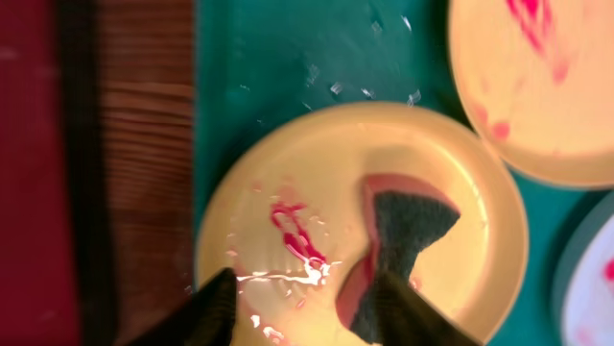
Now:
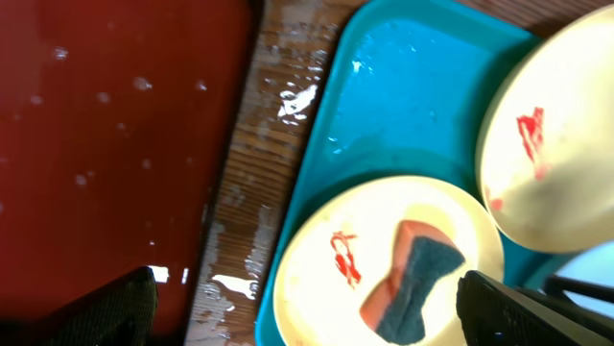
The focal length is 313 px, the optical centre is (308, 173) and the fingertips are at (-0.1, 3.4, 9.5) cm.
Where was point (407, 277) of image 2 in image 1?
[384, 250]
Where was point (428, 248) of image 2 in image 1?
[397, 207]
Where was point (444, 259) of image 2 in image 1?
[422, 218]
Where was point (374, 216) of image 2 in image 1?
[323, 173]
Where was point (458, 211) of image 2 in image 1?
[442, 151]
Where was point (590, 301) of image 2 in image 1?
out of view
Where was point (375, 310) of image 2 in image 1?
[349, 302]
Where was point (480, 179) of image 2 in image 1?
[461, 96]
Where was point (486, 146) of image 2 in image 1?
[460, 43]
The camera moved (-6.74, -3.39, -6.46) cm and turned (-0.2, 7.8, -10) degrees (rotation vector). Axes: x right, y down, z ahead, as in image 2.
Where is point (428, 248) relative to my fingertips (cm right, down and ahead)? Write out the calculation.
Same point in image 1: (397, 207)
Lens distortion: small
Corrected for the turn = (397, 207) rotated by (0.2, -7.8, 10) degrees = (346, 216)
Disparity in x = 346 - 428 = -82 px
Pixels from centre = 346 - 308 = 38 px
Depth = (focal length * move right - pixels from centre * move ahead) / disparity = (313 * (-6.74) - 38 * (-6.46)) / (-82) = (-2109.62 - (-245.48)) / (-82) = -1864.14 / (-82) = 22.7 cm
Right of the camera = (x - centre x) * depth / focal length = (428 - 308) * 22.7 / 313 = 8.7 cm
Down from the camera = (y - centre y) * depth / focal length = (248 - 173) * 22.7 / 313 = 5.4 cm
From the fingertips = (right, down, depth) - fingertips = (8.7, 5.4, 22.7) - (-0.1, 3.4, 9.5) = (8.8, 2.0, 13.2) cm
Is that point where the fingertips would close? no
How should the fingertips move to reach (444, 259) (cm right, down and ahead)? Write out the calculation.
Same point in image 1: (422, 218)
Lens distortion: small
Corrected for the turn = (422, 218) rotated by (0.2, -7.8, 10) degrees = (367, 230)
Disparity in x = 367 - 444 = -77 px
Pixels from centre = 367 - 308 = 59 px
Depth = (focal length * move right - pixels from centre * move ahead) / disparity = (313 * (-6.74) - 59 * (-6.46)) / (-77) = (-2109.62 - (-381.14)) / (-77) = -1728.48 / (-77) = 22.4 cm
Right of the camera = (x - centre x) * depth / focal length = (444 - 308) * 22.4 / 313 = 9.7 cm
Down from the camera = (y - centre y) * depth / focal length = (259 - 173) * 22.4 / 313 = 6.2 cm
From the fingertips = (right, down, depth) - fingertips = (9.7, 6.2, 22.4) - (-0.1, 3.4, 9.5) = (9.8, 2.8, 12.9) cm
Is that point where the fingertips would close? no
